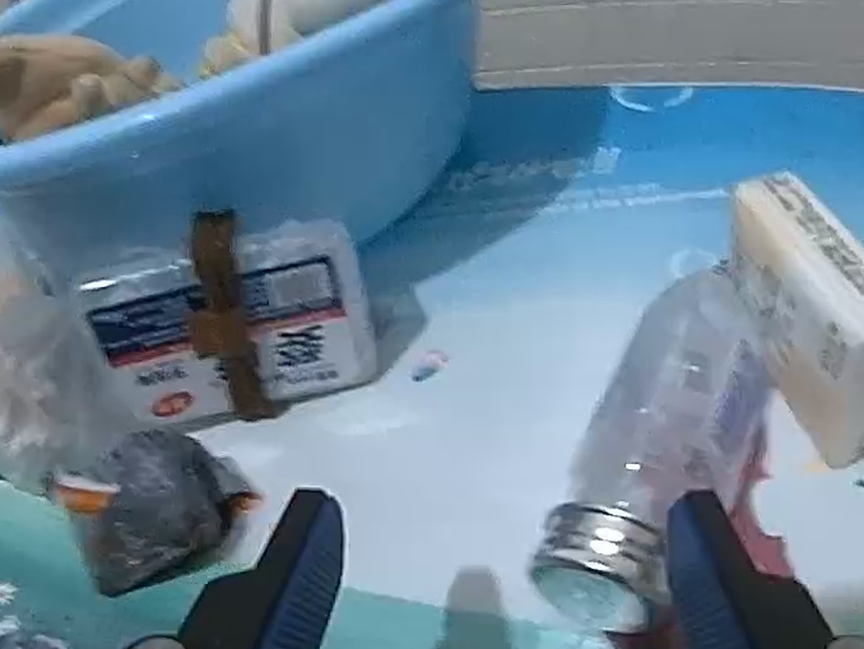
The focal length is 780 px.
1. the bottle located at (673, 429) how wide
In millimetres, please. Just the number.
37
